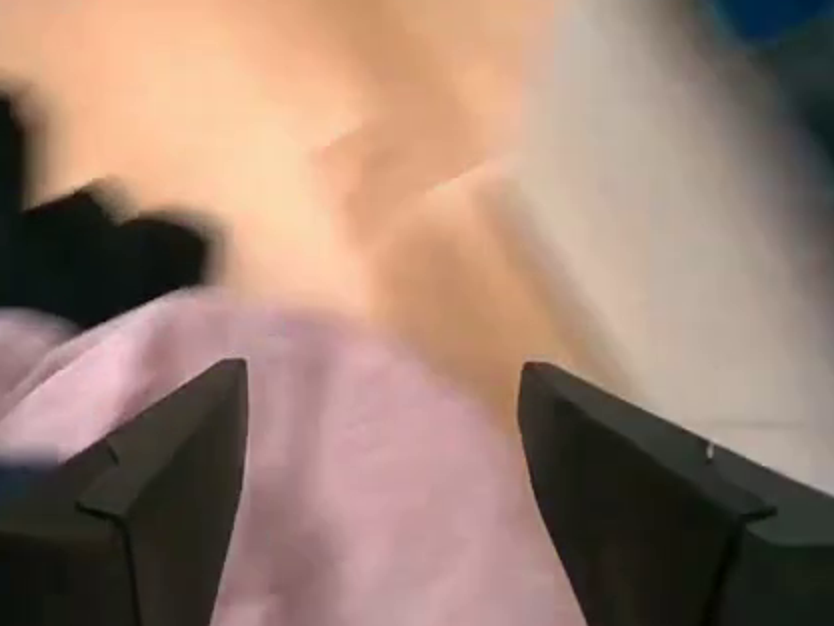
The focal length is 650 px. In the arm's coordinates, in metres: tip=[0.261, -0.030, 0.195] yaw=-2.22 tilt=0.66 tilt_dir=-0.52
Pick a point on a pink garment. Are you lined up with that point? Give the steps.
Pink garment: at (391, 549)
Going straight down, the gripper lands at: (400, 448)
Gap right in the image ≈ -0.005 m
Gap up in the image ≈ -0.040 m
Image right, in the arm's axes = (cos(yaw), sin(yaw)) = (cos(-2.22), sin(-2.22)) = (-0.605, -0.797)
Image up, in the arm's axes = (-sin(yaw), cos(yaw)) = (0.797, -0.605)
Move = gap right × image right + gap up × image up = -0.005 × (-0.605, -0.797) + (-0.040) × (0.797, -0.605) = (-0.029, 0.028) m
Goal = tip + move = (0.261, -0.030) + (-0.029, 0.028) = (0.232, -0.002) m
Distance to move = √((-0.029)² + 0.028²) = 0.040 m
Lined up (within 0.02 m)? 0.040 ≥ 0.02, so no
